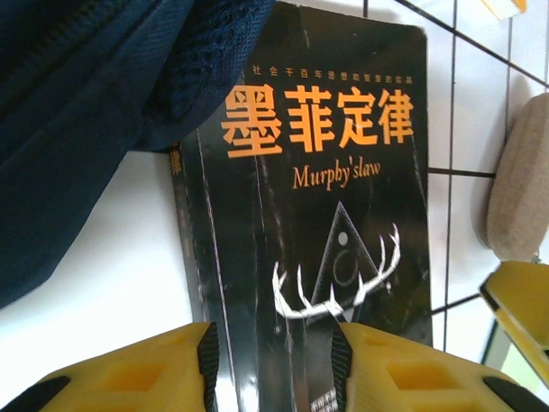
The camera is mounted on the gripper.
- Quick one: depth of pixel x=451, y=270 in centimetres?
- ~26.5 centimetres
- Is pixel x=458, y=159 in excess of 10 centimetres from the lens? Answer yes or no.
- Yes
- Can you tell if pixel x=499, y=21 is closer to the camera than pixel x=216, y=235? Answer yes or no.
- No
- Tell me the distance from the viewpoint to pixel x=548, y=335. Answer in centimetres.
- ~12.3 centimetres
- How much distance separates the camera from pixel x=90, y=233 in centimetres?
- ~11.4 centimetres
